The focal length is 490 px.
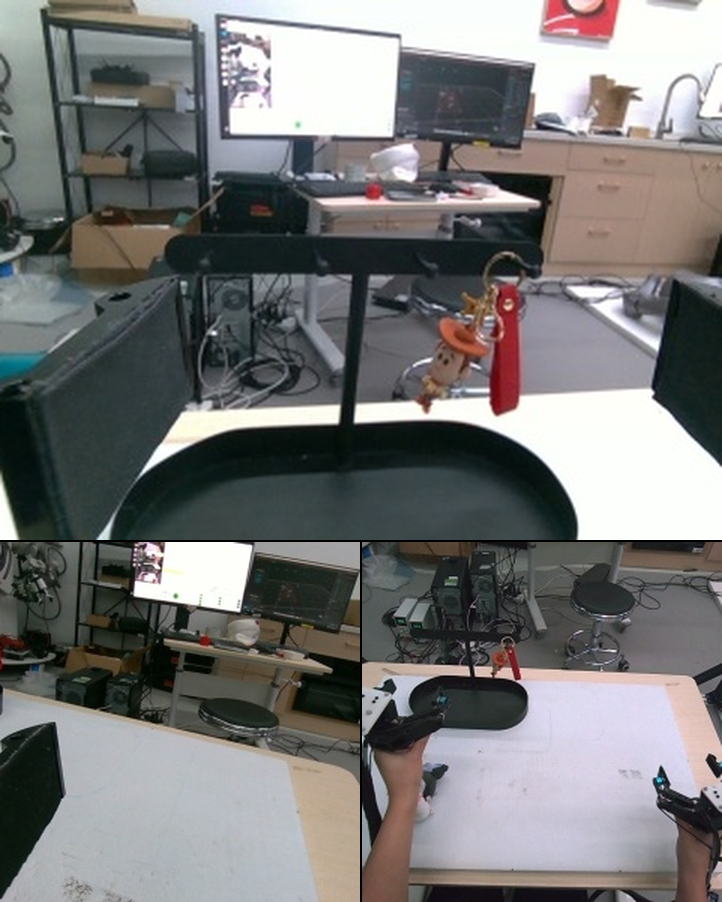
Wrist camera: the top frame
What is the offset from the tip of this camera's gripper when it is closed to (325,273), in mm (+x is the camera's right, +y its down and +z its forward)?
(-33, -4, 169)

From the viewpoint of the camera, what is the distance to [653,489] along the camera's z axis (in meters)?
0.386

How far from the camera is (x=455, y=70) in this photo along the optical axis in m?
1.797

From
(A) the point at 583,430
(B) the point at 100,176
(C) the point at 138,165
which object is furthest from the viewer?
(C) the point at 138,165

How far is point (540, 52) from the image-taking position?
9.718ft

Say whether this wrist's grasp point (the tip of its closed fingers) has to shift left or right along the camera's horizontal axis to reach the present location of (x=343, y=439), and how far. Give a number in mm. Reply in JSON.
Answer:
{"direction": "left", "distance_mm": 26}

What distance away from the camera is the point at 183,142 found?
2938 mm

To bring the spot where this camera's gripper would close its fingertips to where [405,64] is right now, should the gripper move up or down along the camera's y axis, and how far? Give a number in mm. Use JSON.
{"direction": "up", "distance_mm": 762}

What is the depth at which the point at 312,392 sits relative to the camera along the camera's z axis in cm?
162.2

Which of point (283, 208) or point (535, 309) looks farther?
point (283, 208)

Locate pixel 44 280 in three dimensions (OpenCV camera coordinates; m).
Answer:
(-1.507, 0.048, 2.339)

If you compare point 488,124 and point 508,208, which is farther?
point 488,124

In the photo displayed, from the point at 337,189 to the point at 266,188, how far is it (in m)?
1.311

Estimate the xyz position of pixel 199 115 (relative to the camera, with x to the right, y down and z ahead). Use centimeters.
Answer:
(-86.7, -83.2, 263.7)

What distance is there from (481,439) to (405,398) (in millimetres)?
1195

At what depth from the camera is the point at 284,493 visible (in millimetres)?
360

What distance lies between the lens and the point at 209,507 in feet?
1.126

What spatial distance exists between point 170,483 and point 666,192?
125.34 inches

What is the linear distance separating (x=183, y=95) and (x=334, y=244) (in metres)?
2.700

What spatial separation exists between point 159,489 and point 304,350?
5.075 ft

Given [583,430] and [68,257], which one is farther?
[68,257]

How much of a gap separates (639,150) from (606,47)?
31.15 inches

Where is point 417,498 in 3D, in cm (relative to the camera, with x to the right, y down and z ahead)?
(4.3, 17.1, 36.3)

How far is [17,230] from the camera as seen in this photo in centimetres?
261.8

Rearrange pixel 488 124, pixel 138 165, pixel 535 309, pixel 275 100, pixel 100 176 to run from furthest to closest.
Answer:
pixel 138 165
pixel 100 176
pixel 535 309
pixel 488 124
pixel 275 100

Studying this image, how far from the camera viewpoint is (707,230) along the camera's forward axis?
9.638 feet

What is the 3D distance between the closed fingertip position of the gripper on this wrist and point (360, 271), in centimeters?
20.7
